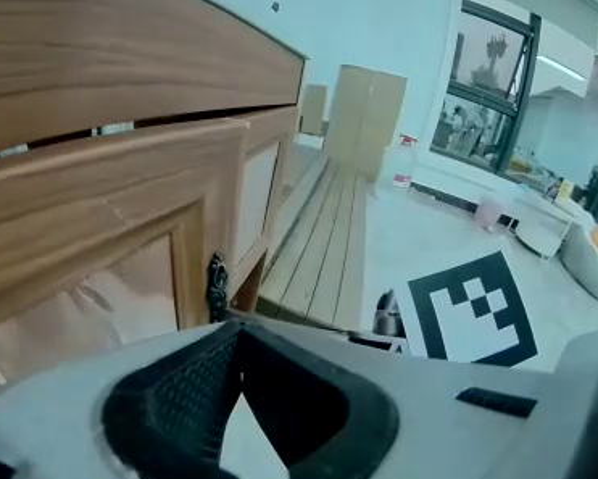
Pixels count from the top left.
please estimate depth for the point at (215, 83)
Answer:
0.14 m
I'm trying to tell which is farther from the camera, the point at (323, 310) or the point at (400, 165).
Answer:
The point at (400, 165)
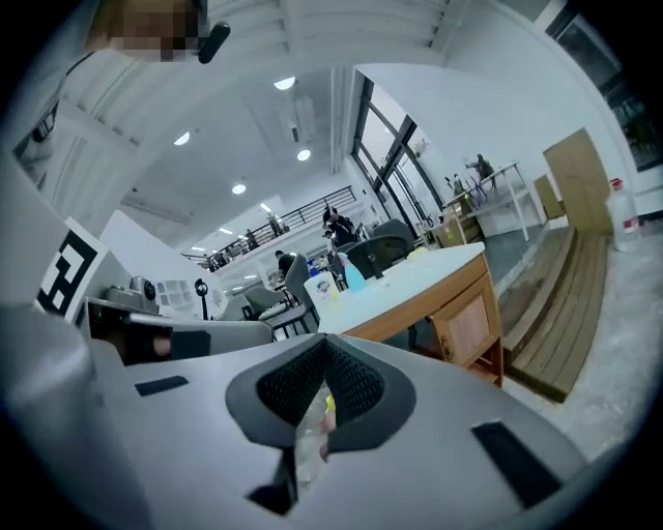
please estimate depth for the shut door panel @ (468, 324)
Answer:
0.39 m
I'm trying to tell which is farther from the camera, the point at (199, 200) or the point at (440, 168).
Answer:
The point at (199, 200)
